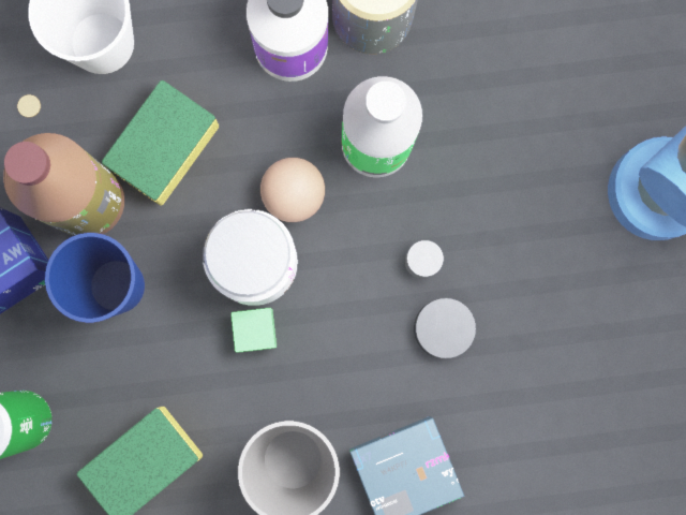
Between the ball @ (293, 189) and the point at (406, 0), the distance is 183 mm.
Seen from the camera, the jar @ (250, 258) lies at a depth of 893 mm.
The point at (406, 0) appears at a camera distance of 899 mm.
The ball @ (293, 189) has a depth from the camera of 938 mm.
In this image, the depth of the cup @ (288, 470) is roughly 969 mm.
From the lens, the point at (210, 138) is about 998 mm away.
